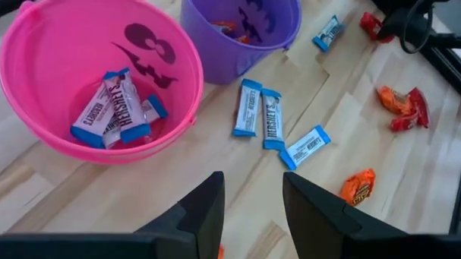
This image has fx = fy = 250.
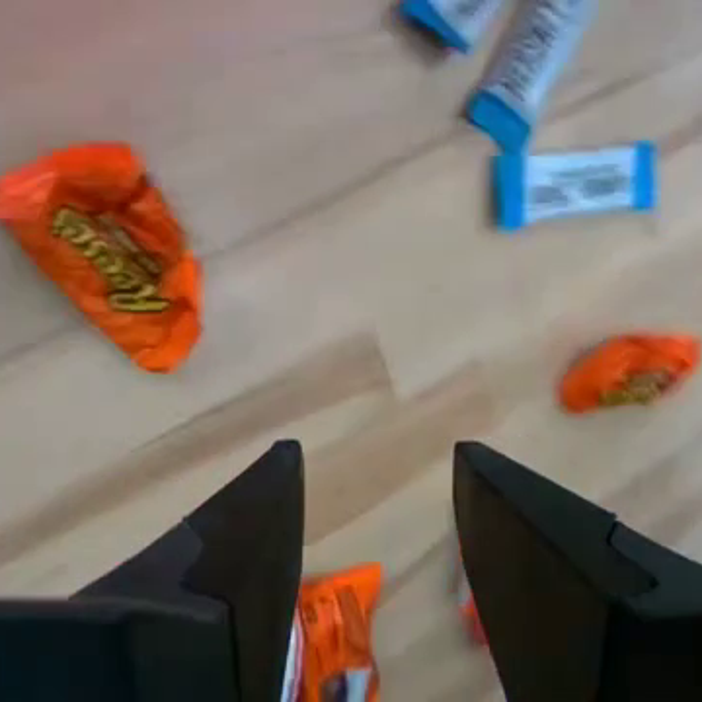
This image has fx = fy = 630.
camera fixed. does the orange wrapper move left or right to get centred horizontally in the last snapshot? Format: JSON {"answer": "right"}
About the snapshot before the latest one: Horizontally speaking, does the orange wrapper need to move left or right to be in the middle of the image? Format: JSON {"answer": "left"}
